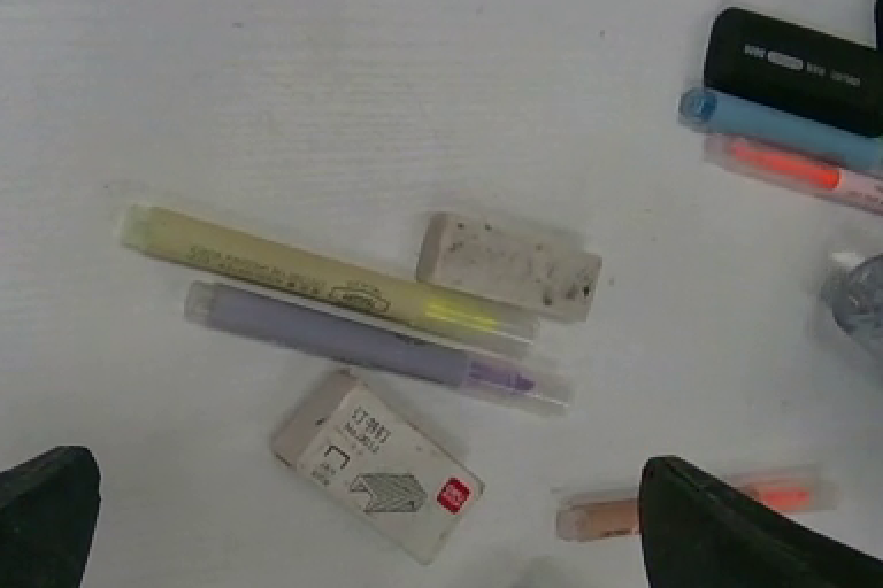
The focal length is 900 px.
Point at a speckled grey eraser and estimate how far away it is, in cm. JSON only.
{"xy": [484, 260], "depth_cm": 25.1}
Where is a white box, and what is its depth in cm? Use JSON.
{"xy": [346, 444], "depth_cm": 24.0}
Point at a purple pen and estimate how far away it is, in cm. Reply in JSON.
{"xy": [228, 308], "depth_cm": 22.9}
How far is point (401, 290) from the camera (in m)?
0.246
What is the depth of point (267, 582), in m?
0.255
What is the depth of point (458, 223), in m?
0.246
